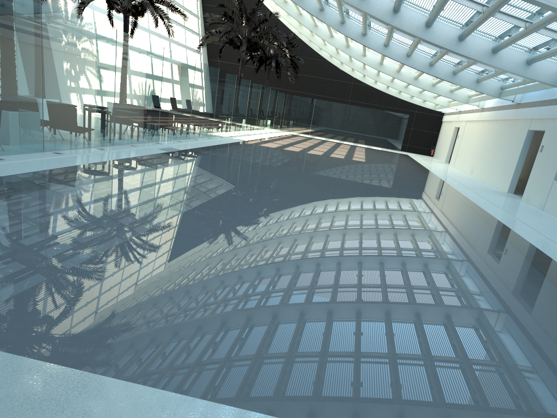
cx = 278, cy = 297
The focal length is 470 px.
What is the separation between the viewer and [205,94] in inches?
713

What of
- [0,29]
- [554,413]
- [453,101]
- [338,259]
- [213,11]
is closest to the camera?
[554,413]

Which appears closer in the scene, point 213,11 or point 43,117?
point 43,117

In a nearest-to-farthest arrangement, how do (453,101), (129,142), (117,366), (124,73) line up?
(117,366) < (124,73) < (129,142) < (453,101)

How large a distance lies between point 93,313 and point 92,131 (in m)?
9.04

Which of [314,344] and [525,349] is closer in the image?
[314,344]

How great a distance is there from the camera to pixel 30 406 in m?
2.37

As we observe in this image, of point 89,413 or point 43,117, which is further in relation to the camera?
point 43,117

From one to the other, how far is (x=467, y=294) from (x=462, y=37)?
10.2 meters

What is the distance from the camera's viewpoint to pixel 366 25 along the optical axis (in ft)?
54.8

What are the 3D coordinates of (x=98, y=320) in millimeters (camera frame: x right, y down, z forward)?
(-1283, 164, 3374)

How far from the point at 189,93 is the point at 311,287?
14.0 m

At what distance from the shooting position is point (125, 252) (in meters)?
4.80

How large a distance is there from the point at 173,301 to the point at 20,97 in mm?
7000

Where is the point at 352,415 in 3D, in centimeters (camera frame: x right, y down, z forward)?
(43, 69, 279)

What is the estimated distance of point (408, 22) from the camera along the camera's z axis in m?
12.9

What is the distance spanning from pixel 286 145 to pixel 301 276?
782 inches

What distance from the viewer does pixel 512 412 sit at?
3.10m

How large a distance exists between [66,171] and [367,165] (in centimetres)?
1423

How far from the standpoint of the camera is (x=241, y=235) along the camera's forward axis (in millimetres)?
6152

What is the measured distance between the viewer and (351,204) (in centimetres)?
985

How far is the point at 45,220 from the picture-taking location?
17.7ft

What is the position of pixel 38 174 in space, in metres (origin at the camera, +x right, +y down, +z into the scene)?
(-3.87, -1.98, 7.65)
